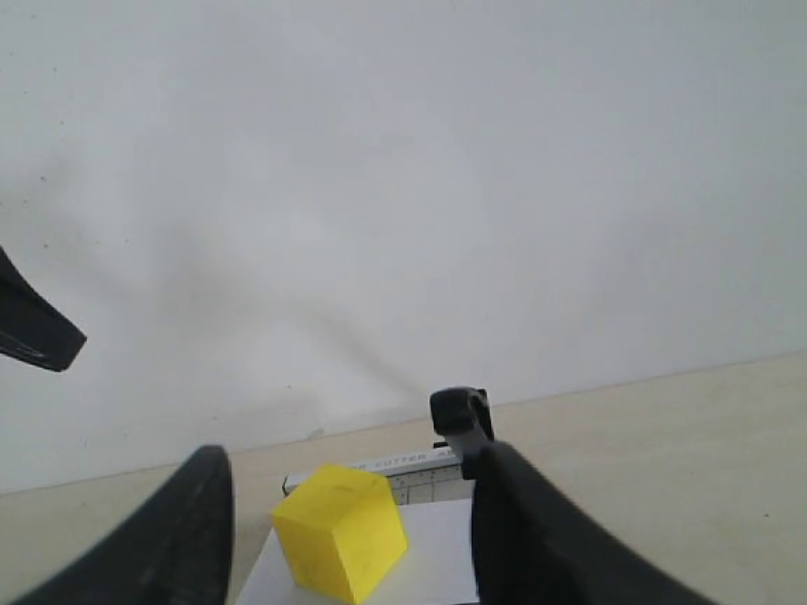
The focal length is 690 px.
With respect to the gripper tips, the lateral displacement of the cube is 0.6 centimetres left.
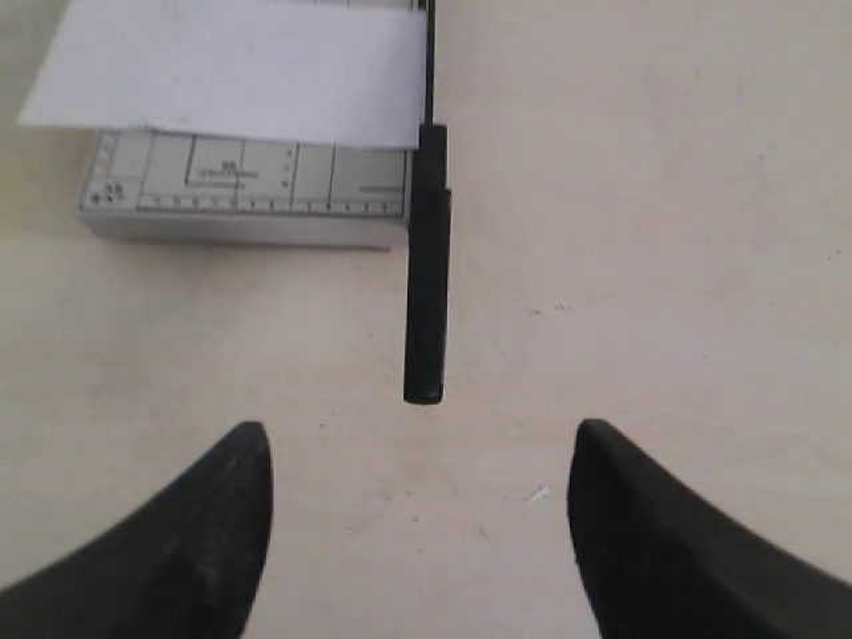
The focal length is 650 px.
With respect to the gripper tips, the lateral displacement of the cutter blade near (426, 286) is 0.4 centimetres right.
